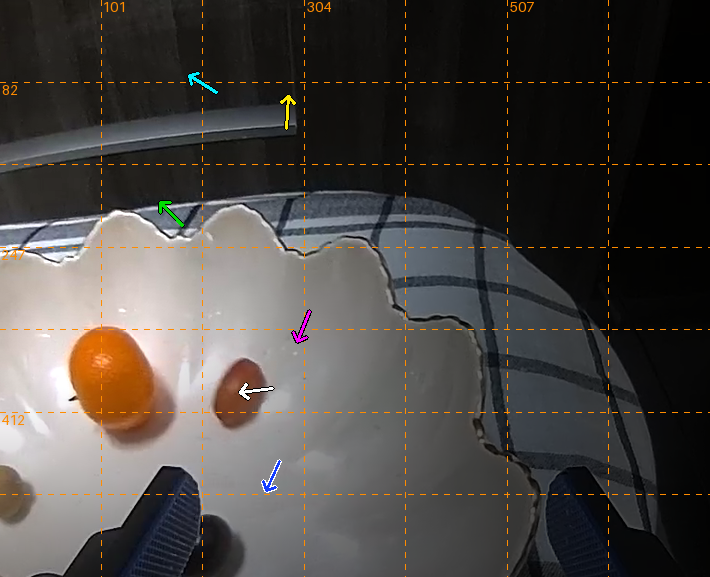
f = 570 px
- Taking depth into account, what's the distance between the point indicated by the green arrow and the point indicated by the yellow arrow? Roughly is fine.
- 21 centimeters
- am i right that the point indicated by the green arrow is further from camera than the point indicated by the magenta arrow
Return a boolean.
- True
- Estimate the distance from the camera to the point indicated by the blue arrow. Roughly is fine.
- 23 centimeters
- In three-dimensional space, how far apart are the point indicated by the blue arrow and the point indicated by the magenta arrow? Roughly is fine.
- 7 centimeters
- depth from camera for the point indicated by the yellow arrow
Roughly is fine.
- 60 centimeters
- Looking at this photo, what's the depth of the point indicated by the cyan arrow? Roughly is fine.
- 57 centimeters
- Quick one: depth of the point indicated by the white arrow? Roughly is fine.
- 24 centimeters
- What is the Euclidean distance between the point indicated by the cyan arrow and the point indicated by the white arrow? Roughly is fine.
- 45 centimeters
